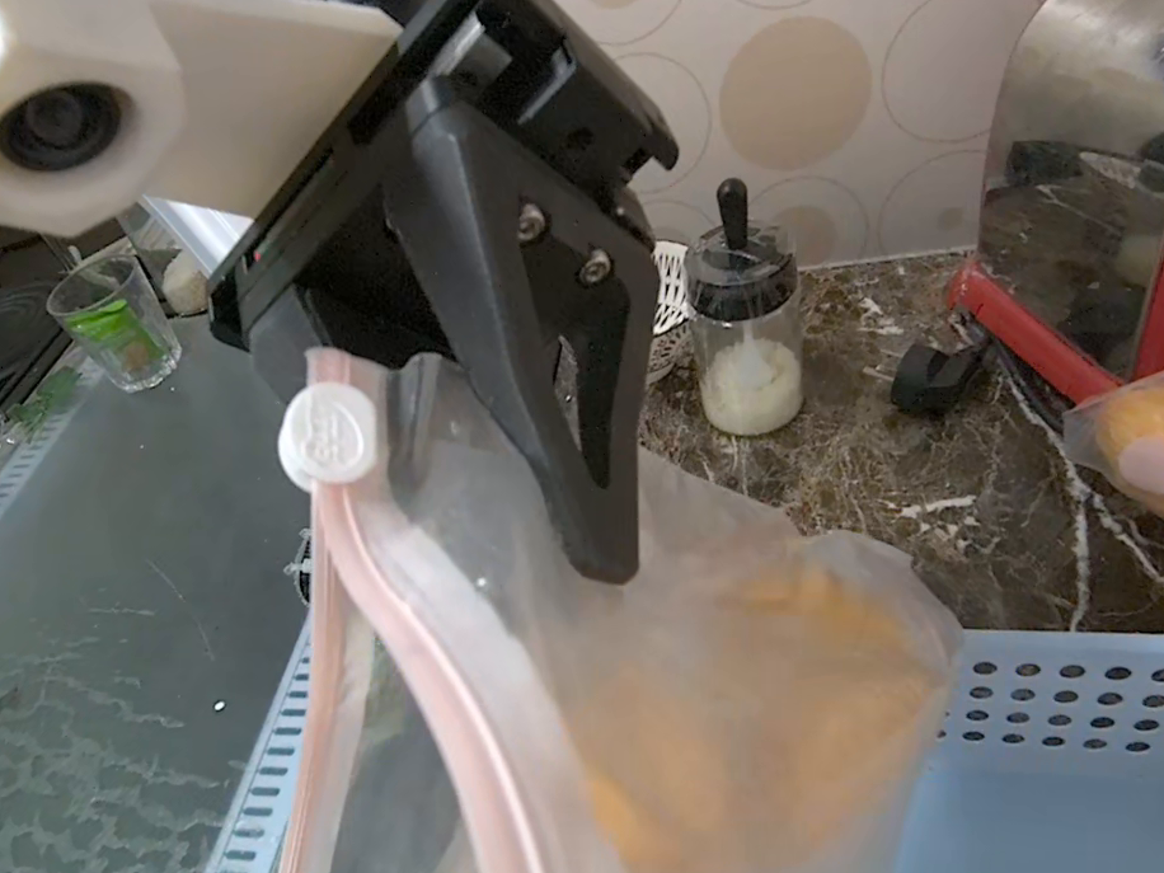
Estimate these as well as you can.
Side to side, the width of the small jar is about 0.06 meters.
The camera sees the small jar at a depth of 0.47 meters.
